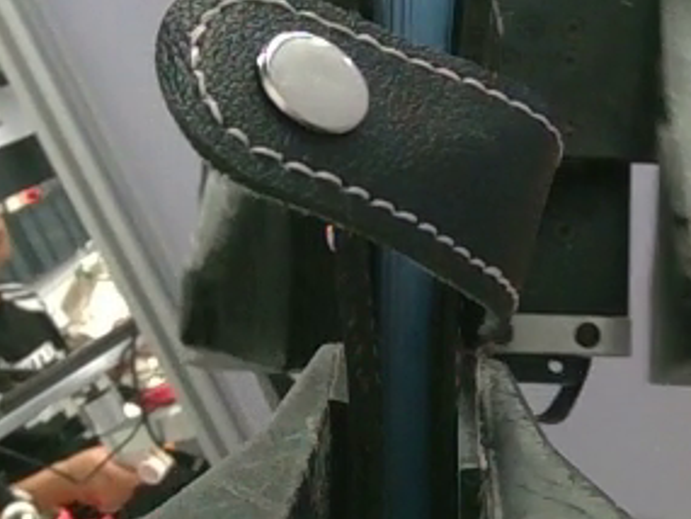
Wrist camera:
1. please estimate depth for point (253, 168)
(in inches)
About 4.6 inches from the camera.
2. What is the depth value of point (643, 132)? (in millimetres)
About 235 millimetres.
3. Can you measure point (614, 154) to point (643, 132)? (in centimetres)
Roughly 0.8 centimetres in a straight line.
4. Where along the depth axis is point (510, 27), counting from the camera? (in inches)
Looks like 9.7 inches.
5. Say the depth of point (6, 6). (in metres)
Somewhere near 0.780 metres.
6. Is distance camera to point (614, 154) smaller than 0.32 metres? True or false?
True
